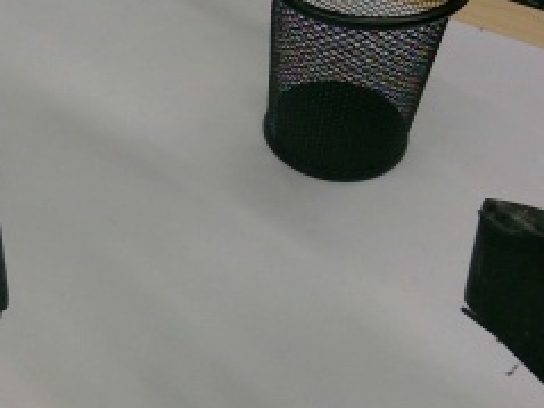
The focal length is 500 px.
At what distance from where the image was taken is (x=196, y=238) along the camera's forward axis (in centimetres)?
24.2

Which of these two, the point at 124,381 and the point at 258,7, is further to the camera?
the point at 258,7

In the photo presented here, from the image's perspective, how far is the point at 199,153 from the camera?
0.281 metres

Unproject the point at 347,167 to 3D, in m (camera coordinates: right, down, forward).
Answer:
(0.038, -0.019, 0.268)

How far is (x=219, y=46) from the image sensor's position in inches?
13.81

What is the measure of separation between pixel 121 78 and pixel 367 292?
0.685 feet

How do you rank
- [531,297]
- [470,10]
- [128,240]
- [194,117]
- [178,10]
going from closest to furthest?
[531,297] → [128,240] → [194,117] → [178,10] → [470,10]

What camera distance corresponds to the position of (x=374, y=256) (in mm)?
245

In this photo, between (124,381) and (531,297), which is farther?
(124,381)

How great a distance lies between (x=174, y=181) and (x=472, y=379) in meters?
0.163

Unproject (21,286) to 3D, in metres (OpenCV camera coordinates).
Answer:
(-0.116, 0.038, 0.216)

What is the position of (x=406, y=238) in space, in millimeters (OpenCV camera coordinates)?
(63, 16, 254)

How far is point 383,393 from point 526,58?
267mm

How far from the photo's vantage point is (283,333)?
0.215 m

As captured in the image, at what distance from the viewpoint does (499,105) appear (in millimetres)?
326

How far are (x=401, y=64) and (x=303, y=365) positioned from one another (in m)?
0.134

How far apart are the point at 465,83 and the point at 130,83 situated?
0.218 m

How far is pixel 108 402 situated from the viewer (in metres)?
0.189

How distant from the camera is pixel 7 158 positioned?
26.6 cm

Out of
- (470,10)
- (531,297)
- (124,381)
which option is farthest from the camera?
(470,10)

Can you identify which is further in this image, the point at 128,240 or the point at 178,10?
the point at 178,10

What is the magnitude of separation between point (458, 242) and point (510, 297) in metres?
0.178

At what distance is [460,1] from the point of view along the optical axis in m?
0.212
